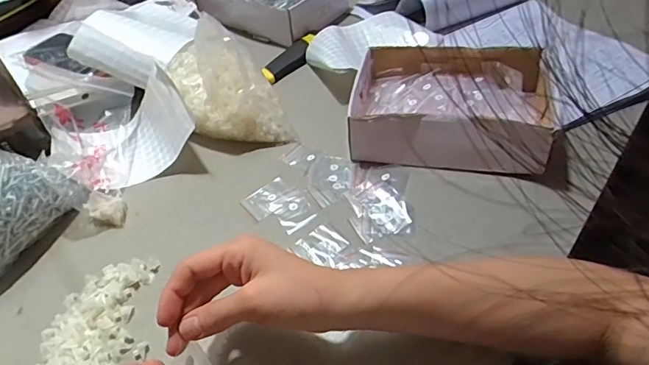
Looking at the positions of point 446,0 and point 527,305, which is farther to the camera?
point 446,0

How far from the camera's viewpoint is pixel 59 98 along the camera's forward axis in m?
0.554

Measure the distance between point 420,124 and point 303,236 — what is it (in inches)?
7.21

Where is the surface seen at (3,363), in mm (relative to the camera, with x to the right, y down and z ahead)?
(-291, 164, 428)

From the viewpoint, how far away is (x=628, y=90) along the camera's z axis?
2.201ft

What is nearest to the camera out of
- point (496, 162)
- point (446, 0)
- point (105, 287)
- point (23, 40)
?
point (105, 287)

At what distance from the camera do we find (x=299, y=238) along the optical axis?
50.1cm

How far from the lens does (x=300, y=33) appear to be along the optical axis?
0.762m

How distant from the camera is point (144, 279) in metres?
0.481

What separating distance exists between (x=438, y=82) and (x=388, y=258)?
0.246 m

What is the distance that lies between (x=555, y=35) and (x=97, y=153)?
70.0 centimetres

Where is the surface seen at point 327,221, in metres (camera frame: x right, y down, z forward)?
(0.003, 0.042, 0.516)

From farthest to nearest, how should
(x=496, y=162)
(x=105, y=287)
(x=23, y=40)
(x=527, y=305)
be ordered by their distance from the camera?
(x=23, y=40) → (x=496, y=162) → (x=105, y=287) → (x=527, y=305)

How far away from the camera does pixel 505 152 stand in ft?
1.700

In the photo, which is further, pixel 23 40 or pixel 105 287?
pixel 23 40

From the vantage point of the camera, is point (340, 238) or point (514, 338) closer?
point (514, 338)

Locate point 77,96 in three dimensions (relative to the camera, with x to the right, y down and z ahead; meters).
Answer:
(-0.300, -0.105, 0.574)

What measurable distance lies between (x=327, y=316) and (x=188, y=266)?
0.111 m

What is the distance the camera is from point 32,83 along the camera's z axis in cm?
53.2

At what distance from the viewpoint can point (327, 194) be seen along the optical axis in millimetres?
542

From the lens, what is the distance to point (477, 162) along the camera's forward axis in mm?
537

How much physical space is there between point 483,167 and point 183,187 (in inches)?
13.90

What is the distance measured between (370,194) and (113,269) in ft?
0.928
